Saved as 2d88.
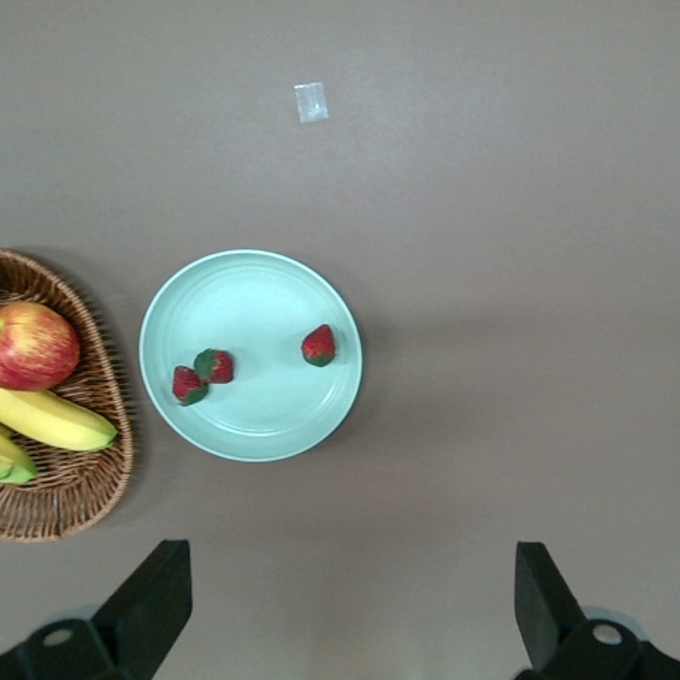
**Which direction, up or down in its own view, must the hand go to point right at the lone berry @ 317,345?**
up

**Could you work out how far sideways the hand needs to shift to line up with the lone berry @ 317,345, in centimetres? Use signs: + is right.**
-5.3

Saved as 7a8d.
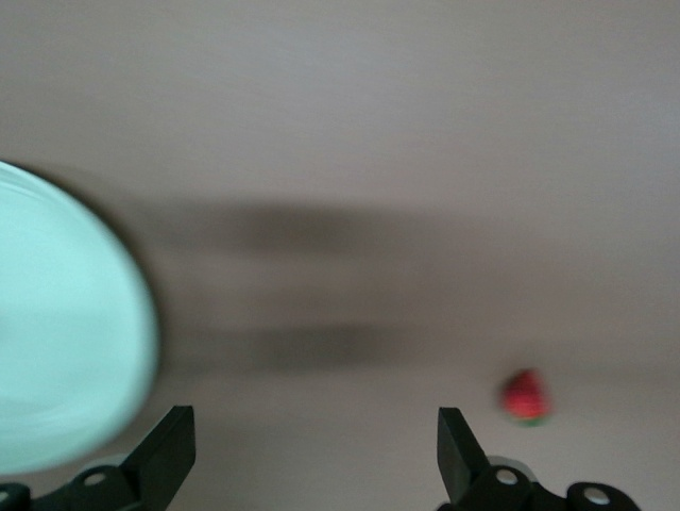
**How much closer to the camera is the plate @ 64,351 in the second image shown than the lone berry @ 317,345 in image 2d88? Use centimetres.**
21.9

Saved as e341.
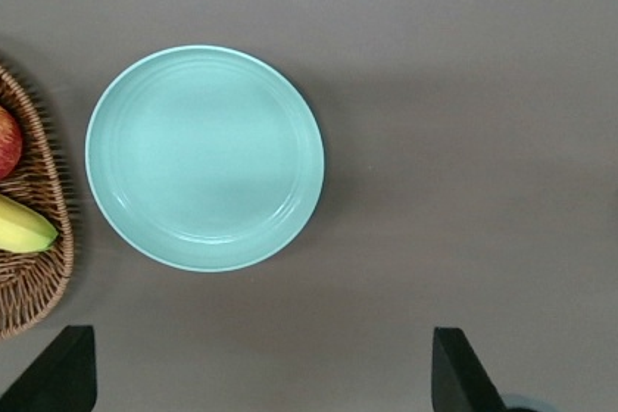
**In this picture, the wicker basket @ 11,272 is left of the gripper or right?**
left

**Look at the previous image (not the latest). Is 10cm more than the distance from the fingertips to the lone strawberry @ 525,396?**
no

